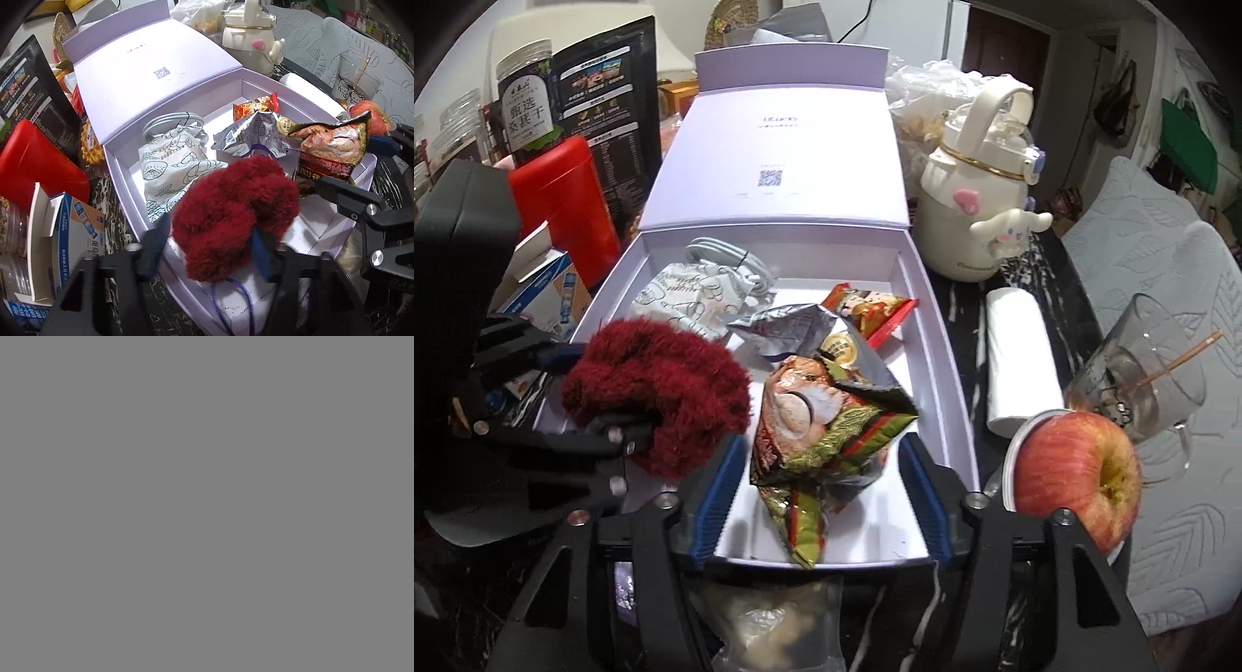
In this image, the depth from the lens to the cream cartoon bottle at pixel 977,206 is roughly 20.3cm.
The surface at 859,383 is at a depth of 9.7cm.
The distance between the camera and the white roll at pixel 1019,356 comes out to 19.4cm.
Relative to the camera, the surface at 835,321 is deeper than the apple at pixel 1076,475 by 7.9cm.
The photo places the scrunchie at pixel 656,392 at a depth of 12.7cm.
